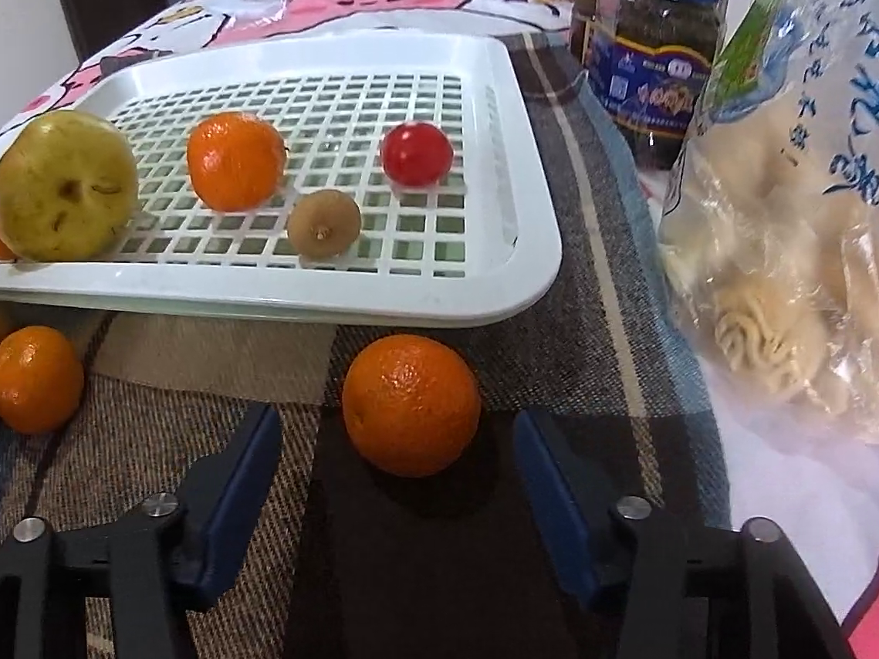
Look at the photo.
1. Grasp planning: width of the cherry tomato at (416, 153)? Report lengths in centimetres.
3.1 cm wide.
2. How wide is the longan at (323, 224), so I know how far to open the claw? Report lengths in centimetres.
That'd be about 2.7 cm.
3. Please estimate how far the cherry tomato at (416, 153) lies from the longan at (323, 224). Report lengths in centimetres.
Approximately 5.4 cm.
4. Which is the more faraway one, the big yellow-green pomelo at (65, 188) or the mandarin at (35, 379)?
the big yellow-green pomelo
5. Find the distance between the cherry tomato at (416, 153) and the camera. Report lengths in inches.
The cherry tomato at (416, 153) sits about 7.5 in away.
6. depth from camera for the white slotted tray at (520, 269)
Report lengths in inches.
Depth: 5.3 in.
